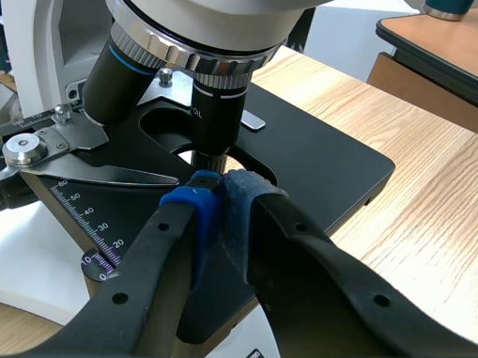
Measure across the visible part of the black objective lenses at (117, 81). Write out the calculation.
Actual size ≈ 2.1 cm
Edges: (94, 66), (141, 96)
Size in the image = sqrt((141 - 94)^2 + (96 - 66)^2) = 56 px
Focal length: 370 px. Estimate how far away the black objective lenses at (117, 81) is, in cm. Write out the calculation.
Depth = focal length * actual size / size in the image = 370 * 2.1 / 56 = 13.9 cm
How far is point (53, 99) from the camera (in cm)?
21.2
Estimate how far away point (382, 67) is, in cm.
89.0
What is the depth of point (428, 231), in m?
0.40
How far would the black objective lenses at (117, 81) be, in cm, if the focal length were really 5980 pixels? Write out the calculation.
Depth = focal length * actual size / size in the image = 5980 * 2.1 / 56 = 224.2 cm
